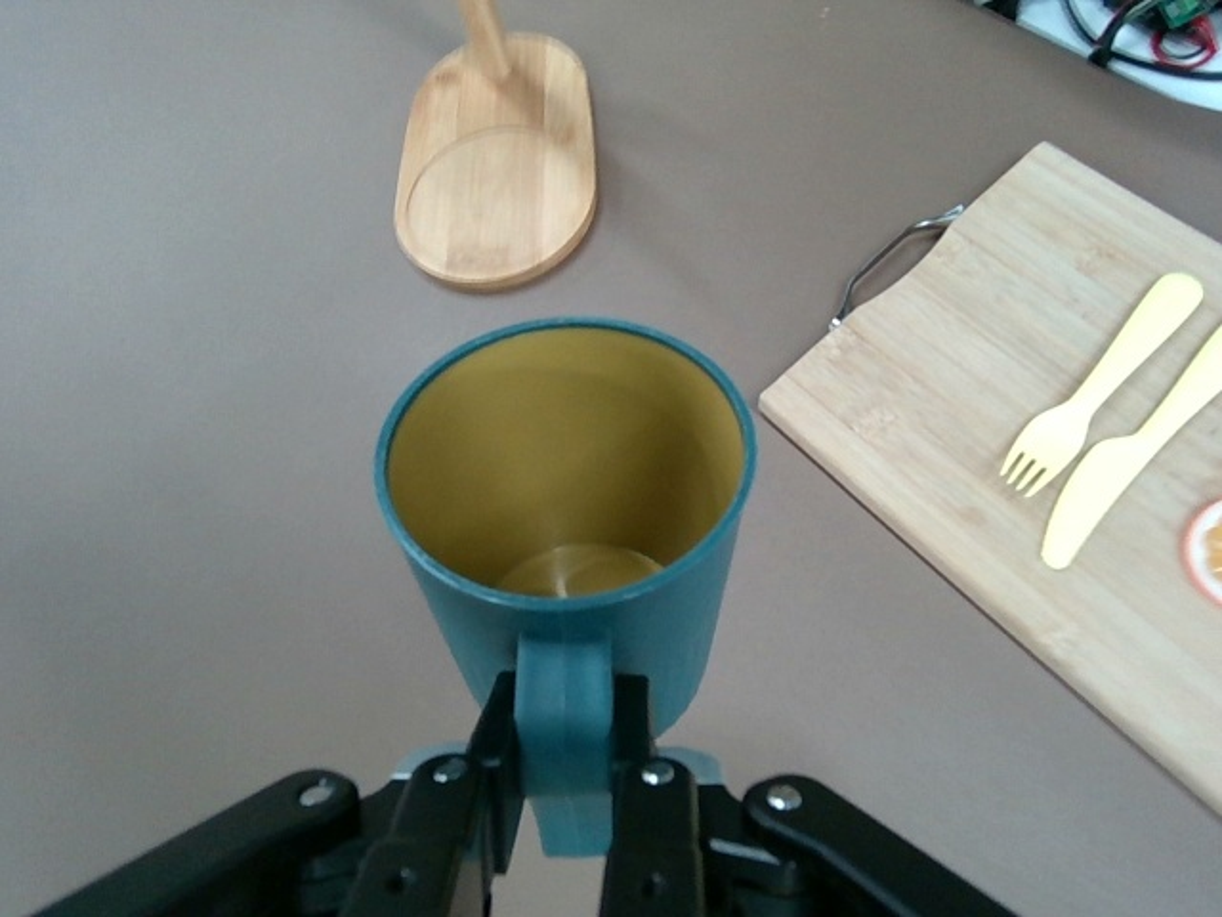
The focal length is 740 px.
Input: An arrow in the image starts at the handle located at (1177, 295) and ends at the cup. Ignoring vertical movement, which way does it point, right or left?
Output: left
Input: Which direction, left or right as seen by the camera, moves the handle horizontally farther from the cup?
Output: right
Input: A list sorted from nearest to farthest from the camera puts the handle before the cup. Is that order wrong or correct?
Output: wrong
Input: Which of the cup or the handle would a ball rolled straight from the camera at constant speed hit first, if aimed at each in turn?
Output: the cup
